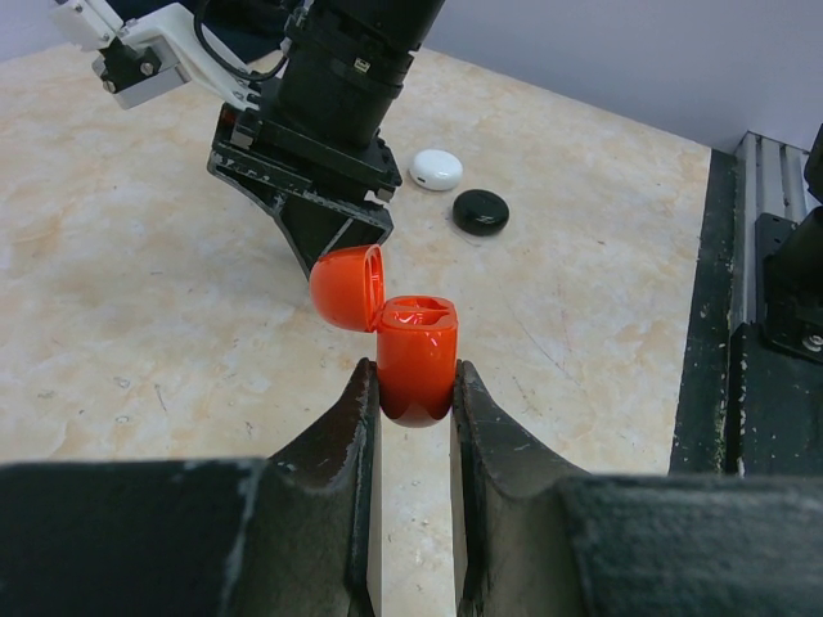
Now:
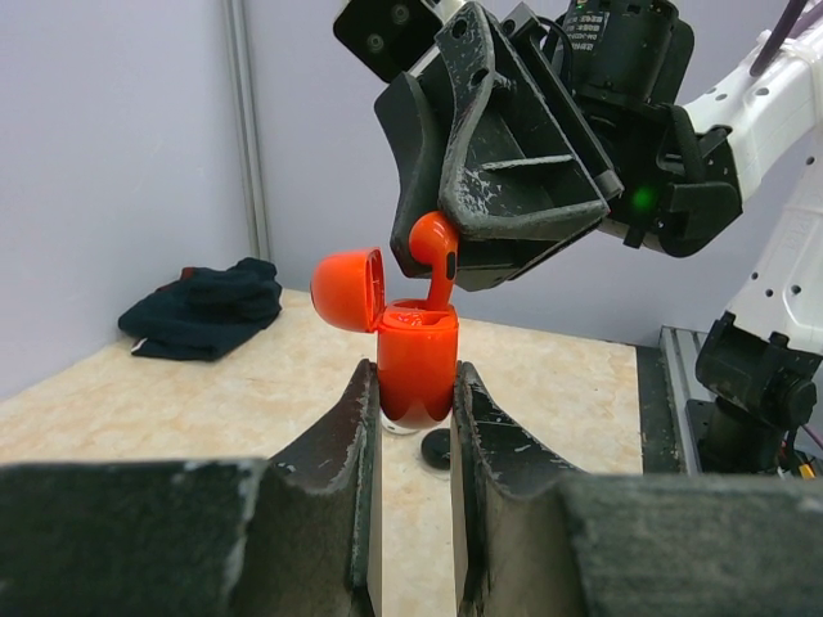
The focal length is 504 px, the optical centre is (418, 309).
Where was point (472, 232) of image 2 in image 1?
moved
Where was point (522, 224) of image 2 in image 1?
moved
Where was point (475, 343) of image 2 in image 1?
[527, 110]
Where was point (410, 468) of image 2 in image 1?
[438, 227]
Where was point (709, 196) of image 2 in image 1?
moved
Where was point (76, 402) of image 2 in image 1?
[53, 92]
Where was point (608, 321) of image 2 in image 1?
[686, 115]
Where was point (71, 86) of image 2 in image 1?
out of view
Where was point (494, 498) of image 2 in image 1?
on the gripper
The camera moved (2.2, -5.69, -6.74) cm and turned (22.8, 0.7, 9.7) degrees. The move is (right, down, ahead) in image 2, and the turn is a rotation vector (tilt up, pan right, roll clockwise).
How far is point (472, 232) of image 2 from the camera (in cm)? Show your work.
In image 1: it moved, so can't triangulate
Depth ~ 13.4 cm
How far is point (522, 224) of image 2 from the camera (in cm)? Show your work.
In image 1: it moved, so can't triangulate
Depth ~ 15.1 cm
